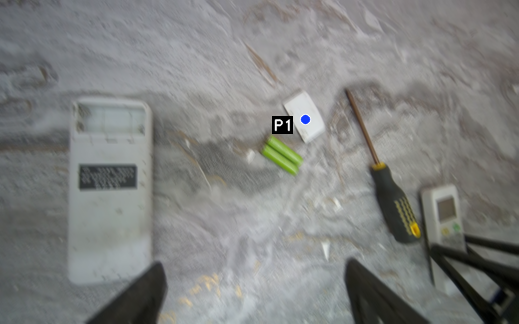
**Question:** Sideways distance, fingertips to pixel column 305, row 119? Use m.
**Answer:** 0.06 meters to the right

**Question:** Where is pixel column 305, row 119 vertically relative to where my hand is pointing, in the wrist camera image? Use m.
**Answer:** 0.04 meters up

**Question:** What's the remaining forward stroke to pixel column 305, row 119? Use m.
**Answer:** 0.14 meters

